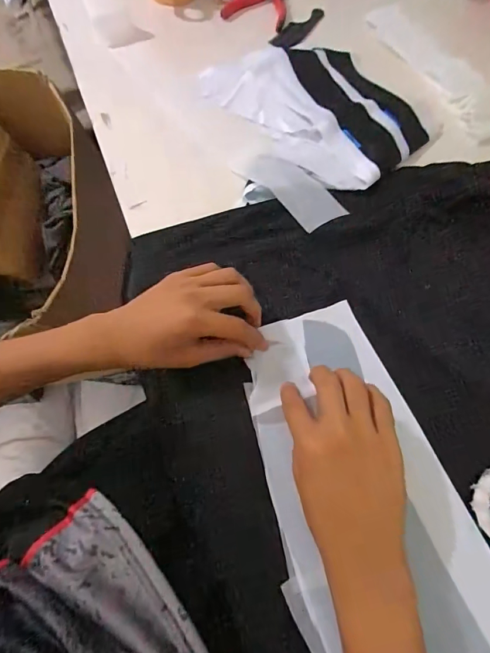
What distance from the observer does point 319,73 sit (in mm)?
541

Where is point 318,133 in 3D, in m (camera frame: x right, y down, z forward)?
(0.098, -0.258, 0.501)

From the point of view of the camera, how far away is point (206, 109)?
0.559 m

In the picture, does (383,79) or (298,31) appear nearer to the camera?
(383,79)

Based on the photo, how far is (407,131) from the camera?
49.4cm

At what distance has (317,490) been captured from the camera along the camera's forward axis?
30.5 centimetres

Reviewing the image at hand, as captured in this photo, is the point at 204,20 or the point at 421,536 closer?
the point at 421,536

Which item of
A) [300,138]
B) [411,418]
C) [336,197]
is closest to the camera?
[411,418]

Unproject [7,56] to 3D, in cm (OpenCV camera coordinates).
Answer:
(-71.8, -82.1, 116.4)

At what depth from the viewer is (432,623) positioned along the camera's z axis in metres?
0.303

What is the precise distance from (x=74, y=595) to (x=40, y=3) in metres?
1.487

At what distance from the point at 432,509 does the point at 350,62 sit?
23.85 inches

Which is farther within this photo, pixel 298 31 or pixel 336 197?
pixel 298 31

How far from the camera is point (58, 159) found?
917 mm

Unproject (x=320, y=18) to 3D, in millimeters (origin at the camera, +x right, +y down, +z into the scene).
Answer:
(132, -538, 633)

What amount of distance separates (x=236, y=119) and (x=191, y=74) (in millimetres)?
133

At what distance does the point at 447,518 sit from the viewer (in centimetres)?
33.1

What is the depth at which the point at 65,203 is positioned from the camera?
0.899 meters

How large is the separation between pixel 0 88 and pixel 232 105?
555 millimetres

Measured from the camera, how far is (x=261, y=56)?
56.0 cm

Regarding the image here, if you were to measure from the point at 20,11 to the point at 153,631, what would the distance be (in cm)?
145.1

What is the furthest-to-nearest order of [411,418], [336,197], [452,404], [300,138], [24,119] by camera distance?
[24,119] > [300,138] > [336,197] > [452,404] > [411,418]

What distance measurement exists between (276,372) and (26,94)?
0.810m
